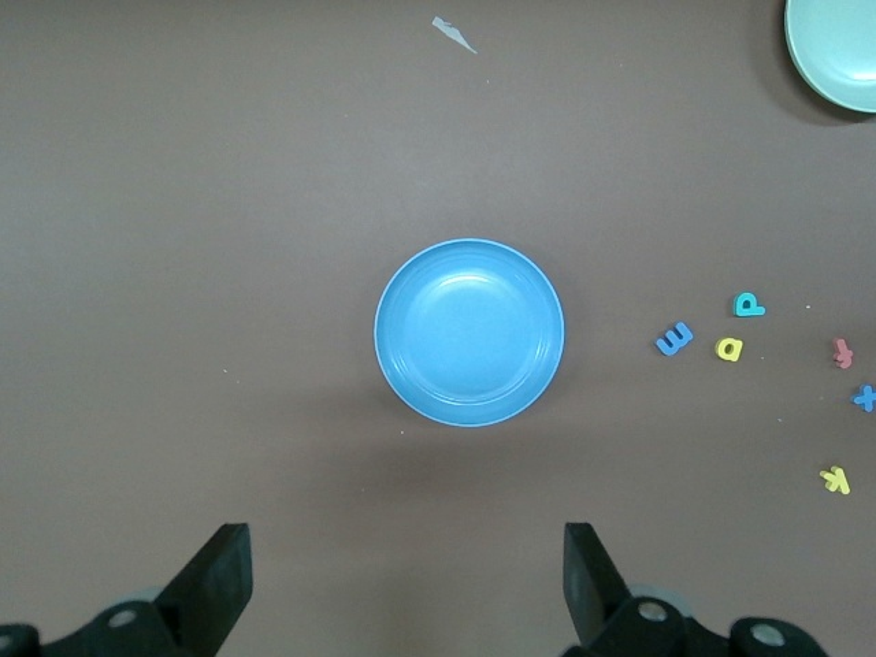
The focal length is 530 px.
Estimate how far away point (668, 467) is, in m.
0.596
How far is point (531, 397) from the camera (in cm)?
56.4
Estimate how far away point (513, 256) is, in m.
0.545
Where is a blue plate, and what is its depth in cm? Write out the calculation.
Location: (470, 314)
Endpoints: (375, 332), (563, 332)
Span in pixels = 563 - 375 = 188 px
Real span ≈ 19.6 cm
Distance from the camera = focal length × real span / span in pixels = 530 × 19.6 / 188 = 55.3 cm
